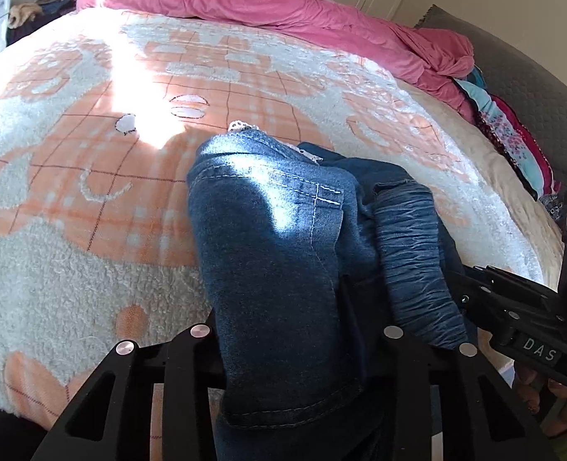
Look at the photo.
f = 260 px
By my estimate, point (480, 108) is 0.757 meters from the camera.
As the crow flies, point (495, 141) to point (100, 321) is 1.186 meters.
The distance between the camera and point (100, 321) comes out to 0.102 meters.
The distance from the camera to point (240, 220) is 0.105 meters.
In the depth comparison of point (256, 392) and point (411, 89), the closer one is point (256, 392).
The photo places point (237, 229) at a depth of 0.103 meters.
